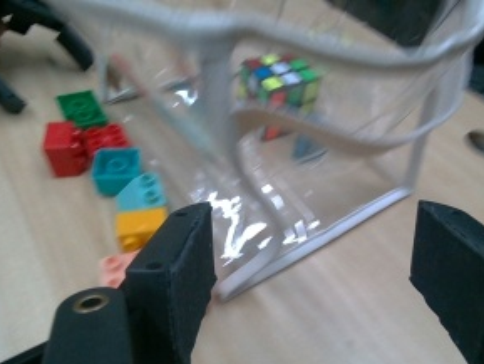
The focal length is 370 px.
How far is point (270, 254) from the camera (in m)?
0.235
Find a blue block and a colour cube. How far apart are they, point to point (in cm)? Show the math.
Blue block: pixel (116, 170), depth ≈ 27.6 cm
Colour cube: pixel (278, 79), depth ≈ 32.5 cm
Gap across the image ≈ 14.9 cm
Depth gap = 32.5 − 27.6 = 4.9 cm
Straight-line distance = √(gap across the image² + depth gap²) = √(14.9² + 4.9²) = 15.7 cm
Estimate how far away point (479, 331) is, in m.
0.071
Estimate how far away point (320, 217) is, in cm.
30.4
